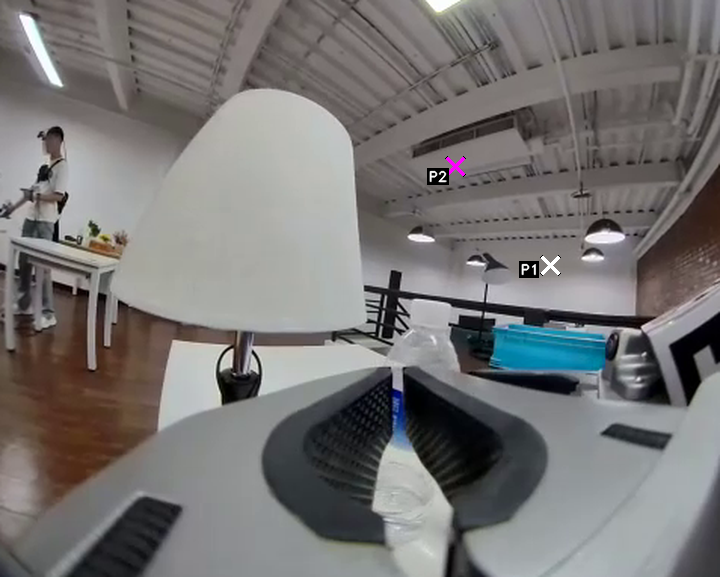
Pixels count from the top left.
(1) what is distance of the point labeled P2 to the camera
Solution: 240.5 centimeters.
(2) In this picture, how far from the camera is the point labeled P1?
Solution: 392.4 centimeters.
